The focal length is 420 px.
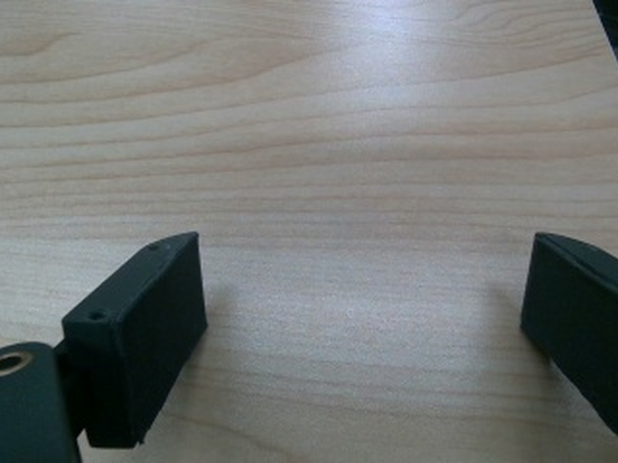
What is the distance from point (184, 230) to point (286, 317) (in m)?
0.038

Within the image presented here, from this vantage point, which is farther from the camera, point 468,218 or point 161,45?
point 161,45

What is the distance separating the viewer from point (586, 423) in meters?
0.088

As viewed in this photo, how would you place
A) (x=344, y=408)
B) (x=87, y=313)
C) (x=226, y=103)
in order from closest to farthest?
(x=87, y=313)
(x=344, y=408)
(x=226, y=103)

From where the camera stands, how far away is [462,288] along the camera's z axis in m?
0.105

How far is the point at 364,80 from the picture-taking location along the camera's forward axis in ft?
0.466

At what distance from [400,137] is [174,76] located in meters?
0.080

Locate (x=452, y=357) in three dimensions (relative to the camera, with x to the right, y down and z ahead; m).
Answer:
(0.034, 0.030, 0.097)

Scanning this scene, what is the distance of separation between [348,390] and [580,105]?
118 millimetres

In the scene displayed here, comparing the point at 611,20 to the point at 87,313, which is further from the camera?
the point at 611,20

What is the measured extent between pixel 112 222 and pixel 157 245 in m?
0.044

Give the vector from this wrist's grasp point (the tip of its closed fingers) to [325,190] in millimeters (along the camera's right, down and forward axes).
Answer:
(-10, -18, 9)

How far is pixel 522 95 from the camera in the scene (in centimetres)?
13.6

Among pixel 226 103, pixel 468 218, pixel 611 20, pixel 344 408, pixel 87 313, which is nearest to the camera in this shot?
pixel 87 313

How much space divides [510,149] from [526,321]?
0.055 metres

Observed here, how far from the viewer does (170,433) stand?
93 mm

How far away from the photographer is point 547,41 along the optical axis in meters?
0.148

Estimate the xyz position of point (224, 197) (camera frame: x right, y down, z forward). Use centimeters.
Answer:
(-2.4, -1.0, 12.1)

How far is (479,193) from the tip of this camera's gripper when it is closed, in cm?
3.9

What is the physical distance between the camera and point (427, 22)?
15.5 cm

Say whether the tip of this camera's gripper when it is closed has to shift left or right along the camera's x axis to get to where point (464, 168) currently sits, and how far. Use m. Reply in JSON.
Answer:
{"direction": "right", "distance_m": 0.032}

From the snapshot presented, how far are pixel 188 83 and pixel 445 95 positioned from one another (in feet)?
0.284

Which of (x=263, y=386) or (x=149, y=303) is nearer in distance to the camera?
(x=149, y=303)

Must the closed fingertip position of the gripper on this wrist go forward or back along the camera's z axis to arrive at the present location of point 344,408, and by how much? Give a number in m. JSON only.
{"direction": "back", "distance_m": 0.019}

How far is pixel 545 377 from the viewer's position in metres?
0.094

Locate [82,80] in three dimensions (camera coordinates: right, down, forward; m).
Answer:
(-0.078, -0.052, 0.148)

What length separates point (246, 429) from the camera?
0.092 metres
